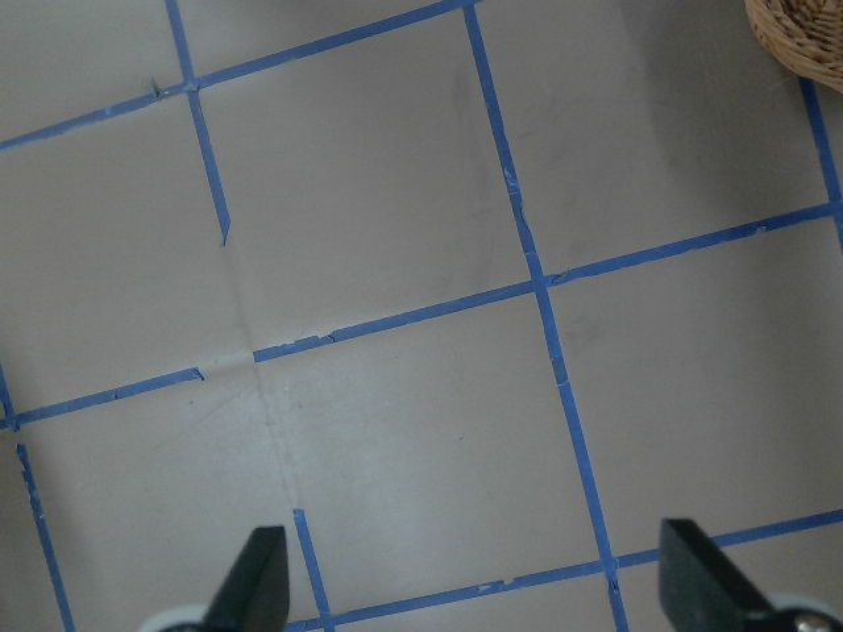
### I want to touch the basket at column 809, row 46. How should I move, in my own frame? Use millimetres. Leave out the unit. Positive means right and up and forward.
[+242, +208, +268]

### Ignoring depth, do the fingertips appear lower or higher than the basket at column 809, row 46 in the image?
lower

